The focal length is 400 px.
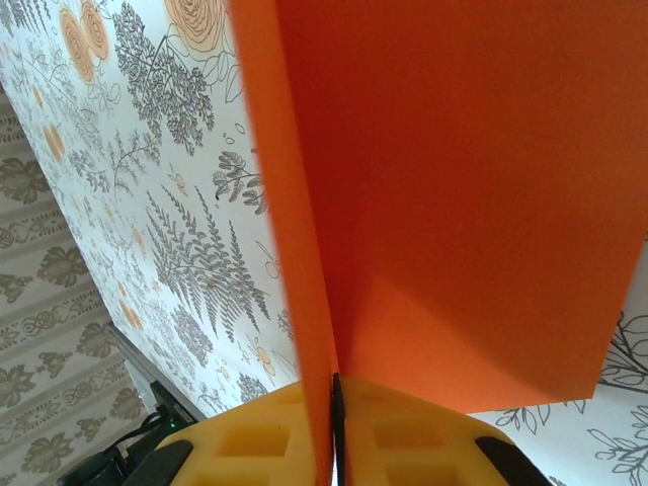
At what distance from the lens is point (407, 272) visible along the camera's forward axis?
10.3 centimetres

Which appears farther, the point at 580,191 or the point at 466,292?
the point at 466,292

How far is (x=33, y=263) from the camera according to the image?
598 millimetres

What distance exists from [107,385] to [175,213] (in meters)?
0.627

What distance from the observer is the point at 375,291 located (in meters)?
0.113

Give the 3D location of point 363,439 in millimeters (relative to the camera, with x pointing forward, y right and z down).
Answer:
(63, 6, 31)

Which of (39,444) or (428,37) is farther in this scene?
(39,444)

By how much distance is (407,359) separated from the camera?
0.376ft

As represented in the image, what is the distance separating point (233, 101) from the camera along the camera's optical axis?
0.450 ft

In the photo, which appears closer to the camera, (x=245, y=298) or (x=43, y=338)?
(x=245, y=298)

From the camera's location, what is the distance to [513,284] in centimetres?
8.6

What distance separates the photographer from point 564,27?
0.062 m

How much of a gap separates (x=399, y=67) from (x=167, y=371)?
438mm

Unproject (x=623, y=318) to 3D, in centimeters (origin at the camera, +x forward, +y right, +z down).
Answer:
(7.3, 5.6, 1.4)

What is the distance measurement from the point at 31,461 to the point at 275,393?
2.607 ft

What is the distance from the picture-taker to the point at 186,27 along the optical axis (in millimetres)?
140

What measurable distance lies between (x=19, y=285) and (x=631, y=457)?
73.2 cm
